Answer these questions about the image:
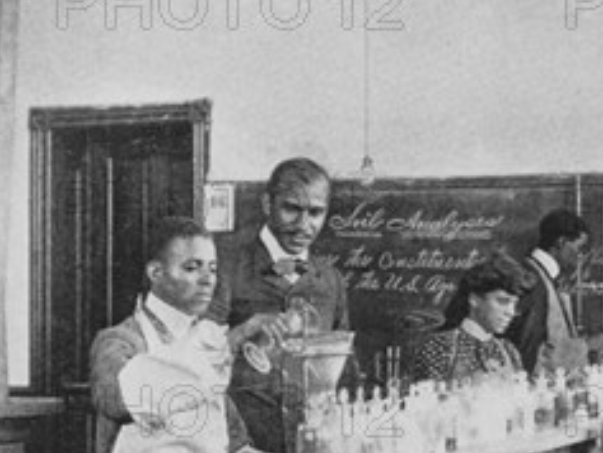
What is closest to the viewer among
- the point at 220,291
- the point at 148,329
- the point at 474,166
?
the point at 148,329

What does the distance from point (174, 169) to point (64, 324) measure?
111 cm

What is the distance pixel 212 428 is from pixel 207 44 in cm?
519

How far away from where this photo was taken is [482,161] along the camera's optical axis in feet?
28.7

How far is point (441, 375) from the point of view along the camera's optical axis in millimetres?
6030

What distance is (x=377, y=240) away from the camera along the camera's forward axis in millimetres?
8937

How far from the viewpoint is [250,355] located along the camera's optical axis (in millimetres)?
4585

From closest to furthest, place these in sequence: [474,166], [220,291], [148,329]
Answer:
[148,329]
[220,291]
[474,166]

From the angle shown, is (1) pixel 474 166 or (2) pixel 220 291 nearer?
(2) pixel 220 291

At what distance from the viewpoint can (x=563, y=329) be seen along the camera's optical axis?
7093mm

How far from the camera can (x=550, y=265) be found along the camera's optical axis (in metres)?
7.11

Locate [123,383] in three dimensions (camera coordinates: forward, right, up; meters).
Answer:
(4.37, -0.46, -0.40)

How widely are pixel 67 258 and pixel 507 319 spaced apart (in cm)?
420

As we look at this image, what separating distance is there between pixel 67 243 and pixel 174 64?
1214 millimetres

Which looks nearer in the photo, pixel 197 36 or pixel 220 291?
pixel 220 291

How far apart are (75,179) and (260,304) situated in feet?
10.0

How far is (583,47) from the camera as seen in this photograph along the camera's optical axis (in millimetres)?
8568

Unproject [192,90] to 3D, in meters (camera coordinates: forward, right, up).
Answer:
(9.45, -0.61, 0.76)

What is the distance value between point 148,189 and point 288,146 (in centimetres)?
96

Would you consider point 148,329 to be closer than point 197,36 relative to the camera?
Yes

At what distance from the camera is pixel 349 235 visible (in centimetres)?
900

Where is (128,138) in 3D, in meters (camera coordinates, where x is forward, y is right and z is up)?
(9.70, -0.99, 0.50)

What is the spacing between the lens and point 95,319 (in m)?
9.75
